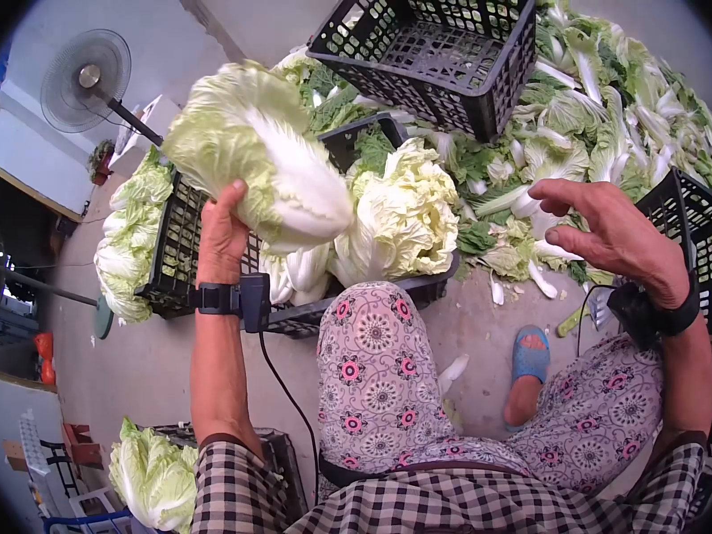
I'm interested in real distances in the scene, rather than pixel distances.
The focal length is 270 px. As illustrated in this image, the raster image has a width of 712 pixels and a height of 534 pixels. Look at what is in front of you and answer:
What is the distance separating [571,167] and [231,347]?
74.9cm

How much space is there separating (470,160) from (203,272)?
1.891 ft

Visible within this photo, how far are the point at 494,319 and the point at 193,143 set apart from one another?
2.118ft

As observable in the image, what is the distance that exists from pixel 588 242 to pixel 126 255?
0.910 m

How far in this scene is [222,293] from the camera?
0.284 meters

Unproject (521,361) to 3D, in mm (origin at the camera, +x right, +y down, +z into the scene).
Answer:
(350, 198, 478)

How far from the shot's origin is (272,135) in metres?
0.304

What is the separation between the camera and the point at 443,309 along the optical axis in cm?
60.5

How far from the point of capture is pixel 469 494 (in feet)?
0.606

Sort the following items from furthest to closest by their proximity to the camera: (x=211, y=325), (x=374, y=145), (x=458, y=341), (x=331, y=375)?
1. (x=458, y=341)
2. (x=374, y=145)
3. (x=331, y=375)
4. (x=211, y=325)

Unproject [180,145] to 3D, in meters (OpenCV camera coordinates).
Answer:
(-0.198, -0.138, 0.240)

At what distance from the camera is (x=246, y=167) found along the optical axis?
28.9cm

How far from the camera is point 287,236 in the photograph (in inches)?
14.21

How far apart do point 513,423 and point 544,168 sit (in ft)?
1.811

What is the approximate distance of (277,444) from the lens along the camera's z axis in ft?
1.884

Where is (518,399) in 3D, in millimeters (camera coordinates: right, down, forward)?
(318, 259, 422)

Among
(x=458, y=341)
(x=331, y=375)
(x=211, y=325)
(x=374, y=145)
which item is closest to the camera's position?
(x=211, y=325)

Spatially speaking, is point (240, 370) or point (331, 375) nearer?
point (240, 370)

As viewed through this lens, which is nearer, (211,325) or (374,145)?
(211,325)

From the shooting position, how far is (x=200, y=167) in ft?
0.864

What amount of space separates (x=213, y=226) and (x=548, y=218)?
0.652m

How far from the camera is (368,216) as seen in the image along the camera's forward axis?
0.354 meters

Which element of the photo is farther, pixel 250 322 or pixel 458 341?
pixel 458 341
